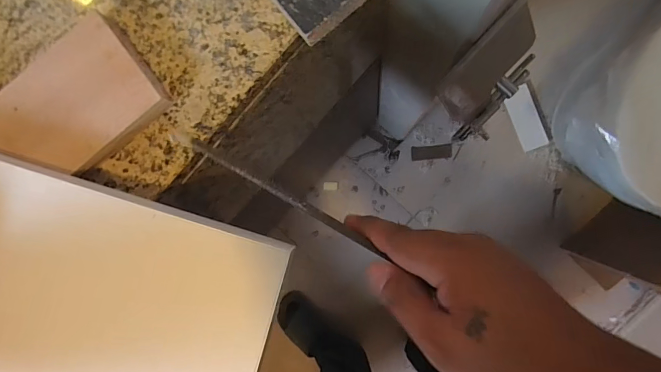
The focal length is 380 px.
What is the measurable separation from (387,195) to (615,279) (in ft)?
2.19

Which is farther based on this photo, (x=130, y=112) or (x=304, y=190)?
(x=304, y=190)

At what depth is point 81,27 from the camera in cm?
25.7

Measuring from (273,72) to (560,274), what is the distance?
3.662 ft

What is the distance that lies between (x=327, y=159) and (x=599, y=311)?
88.8cm

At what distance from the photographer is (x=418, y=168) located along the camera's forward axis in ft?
3.71

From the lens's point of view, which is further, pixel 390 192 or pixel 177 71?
pixel 390 192

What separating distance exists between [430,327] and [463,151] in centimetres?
99.5

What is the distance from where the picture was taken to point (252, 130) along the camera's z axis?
1.100 feet

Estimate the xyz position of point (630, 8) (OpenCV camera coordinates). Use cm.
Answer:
(83.1, -49.3, 105.9)

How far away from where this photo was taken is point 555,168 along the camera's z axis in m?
1.08

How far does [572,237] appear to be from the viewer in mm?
1095

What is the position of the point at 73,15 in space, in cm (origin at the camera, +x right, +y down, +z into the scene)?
(-19.2, -12.7, 28.5)

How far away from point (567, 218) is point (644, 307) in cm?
30.4

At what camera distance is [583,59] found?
107.6 cm

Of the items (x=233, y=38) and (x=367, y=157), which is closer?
(x=233, y=38)

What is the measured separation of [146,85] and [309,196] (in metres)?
0.88

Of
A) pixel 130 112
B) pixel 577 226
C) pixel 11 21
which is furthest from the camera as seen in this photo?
pixel 577 226

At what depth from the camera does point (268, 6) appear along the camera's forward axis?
27.0 cm

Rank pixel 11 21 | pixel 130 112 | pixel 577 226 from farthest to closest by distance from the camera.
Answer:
1. pixel 577 226
2. pixel 11 21
3. pixel 130 112

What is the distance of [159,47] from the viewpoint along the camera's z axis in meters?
0.28

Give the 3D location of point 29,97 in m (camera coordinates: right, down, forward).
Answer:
(-0.213, -0.063, 0.270)

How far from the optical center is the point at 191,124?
0.904 ft
